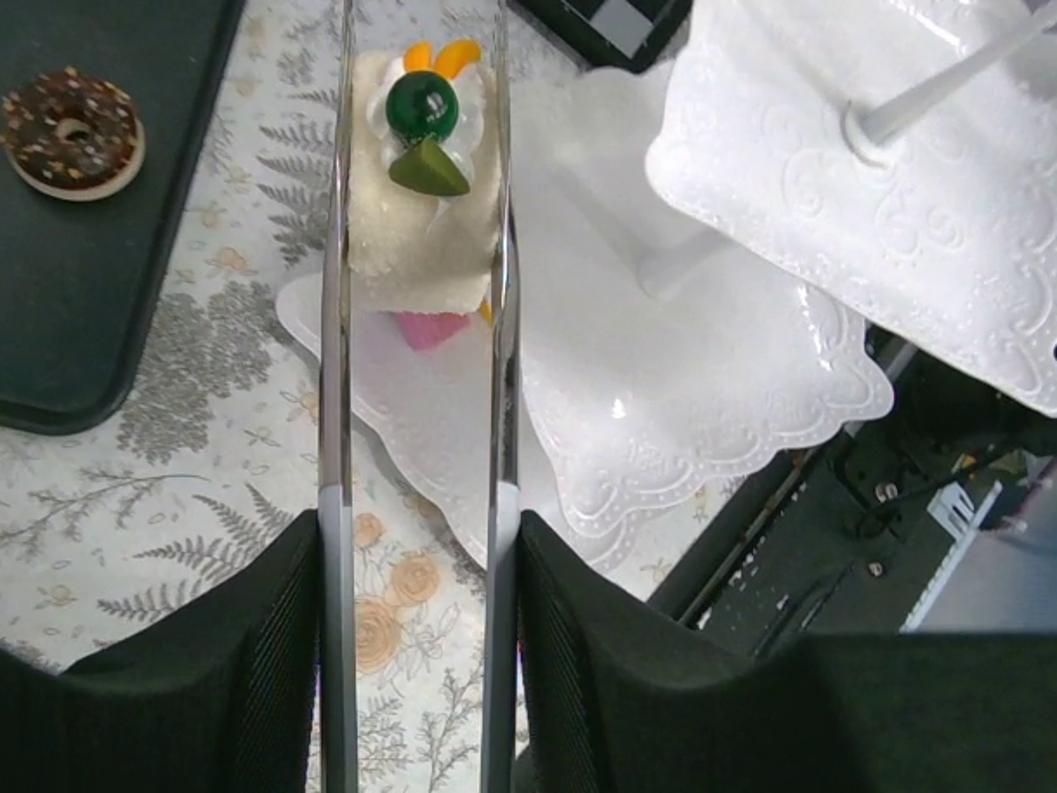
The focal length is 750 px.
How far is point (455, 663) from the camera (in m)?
0.426
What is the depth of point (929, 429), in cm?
52.0
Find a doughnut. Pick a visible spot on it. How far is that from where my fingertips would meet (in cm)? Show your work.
Where the fingertips would meet: pixel (424, 518), depth ≈ 14.9 cm
Doughnut: pixel (72, 137), depth ≈ 40.5 cm
Forward = object depth − fingertip depth = 40.5 − 14.9 = 25.6 cm
Right of the fingertips ≈ -19.7 cm
Down from the fingertips ≈ -17.6 cm
Distance = √(forward² + right² + down²) = √(25.6² + (-19.7)² + (-17.6)²) = 36.8 cm
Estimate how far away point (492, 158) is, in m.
0.151
